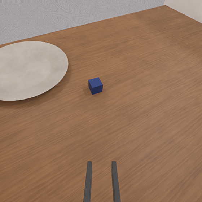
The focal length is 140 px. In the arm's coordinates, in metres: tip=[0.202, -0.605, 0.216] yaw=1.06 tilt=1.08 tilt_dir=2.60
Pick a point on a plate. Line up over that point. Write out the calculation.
Plate: pixel (30, 69)
Going straight down, the gripper lands at: (97, 181)
Offset right in the image ≈ -0.193 m
Offset up in the image ≈ 0.273 m
Image right, in the arm's axes = (cos(yaw), sin(yaw)) = (cos(1.06), sin(1.06)) = (0.489, 0.872)
Image up, in the arm's axes = (-sin(yaw), cos(yaw)) = (-0.872, 0.489)
Move = offset right × image right + offset up × image up = -0.193 × (0.489, 0.872) + 0.273 × (-0.872, 0.489) = (-0.332, -0.035) m
Goal = tip + move = (0.202, -0.605) + (-0.332, -0.035) = (-0.130, -0.640) m
Length of the move = √((-0.332)² + (-0.035)²) = 0.334 m
Lined up already (within 0.02 m)? 0.334 ≥ 0.02, so no
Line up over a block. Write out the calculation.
Block: pixel (95, 86)
Going straight down, the gripper lands at: (97, 181)
Offset right in the image ≈ -0.008 m
Offset up in the image ≈ 0.198 m
Image right, in the arm's axes = (cos(yaw), sin(yaw)) = (cos(1.06), sin(1.06)) = (0.489, 0.872)
Image up, in the arm's axes = (-sin(yaw), cos(yaw)) = (-0.872, 0.489)
Move = offset right × image right + offset up × image up = -0.008 × (0.489, 0.872) + 0.198 × (-0.872, 0.489) = (-0.177, 0.090) m
Goal = tip + move = (0.202, -0.605) + (-0.177, 0.090) = (0.025, -0.515) m
Length of the move = √((-0.177)² + 0.090²) = 0.199 m
Lined up already (within 0.02 m)? 0.199 ≥ 0.02, so no
